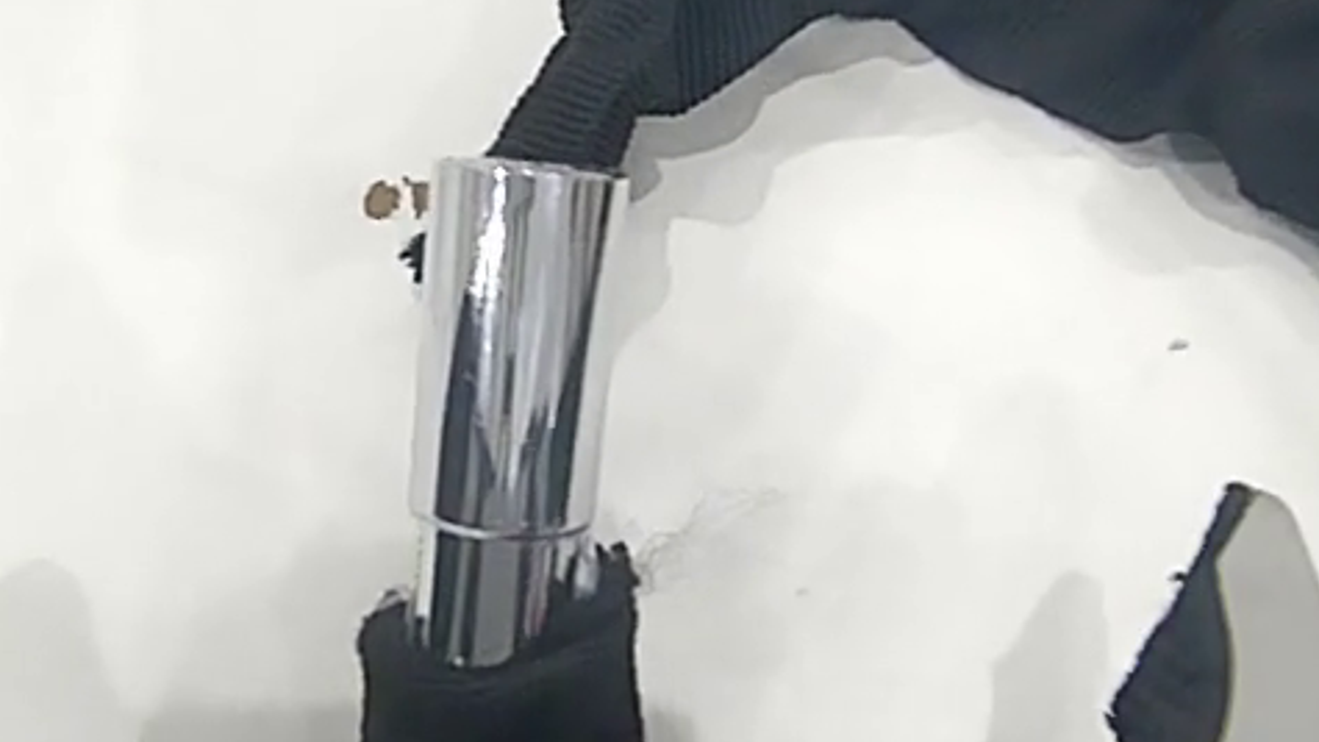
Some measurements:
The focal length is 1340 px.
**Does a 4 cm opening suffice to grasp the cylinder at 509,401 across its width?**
Yes.

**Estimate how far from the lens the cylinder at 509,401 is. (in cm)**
12.1 cm.

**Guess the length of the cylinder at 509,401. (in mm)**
47 mm.

